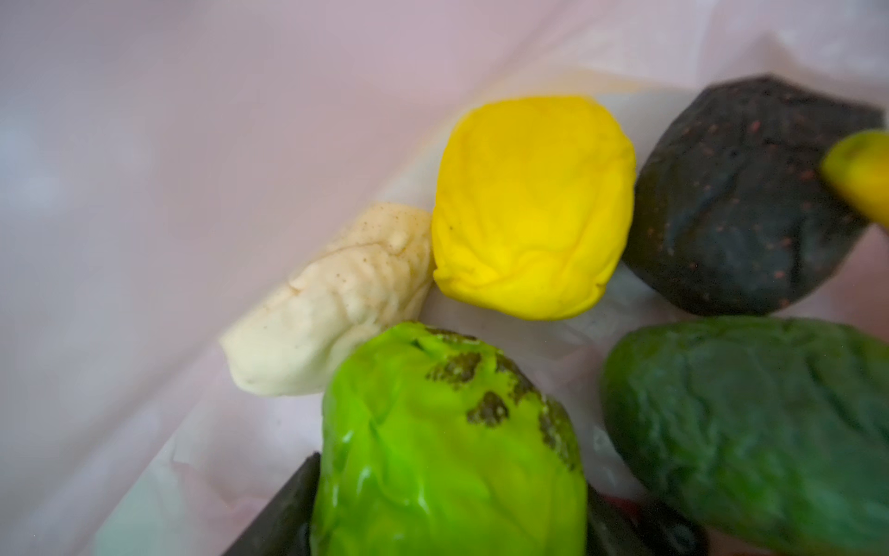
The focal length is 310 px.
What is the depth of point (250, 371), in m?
0.092
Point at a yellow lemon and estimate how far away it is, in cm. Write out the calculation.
Pixel: (532, 215)
Opposite edges: (517, 316), (549, 97)
Size in the image = sqrt((549 - 517)^2 + (316 - 97)^2) = 221 px
Actual size: about 5.7 cm
Distance from the camera = focal length * actual size / size in the image = 310 * 5.7 / 221 = 8.0 cm
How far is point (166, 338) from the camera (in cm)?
18.2
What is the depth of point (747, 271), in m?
0.078
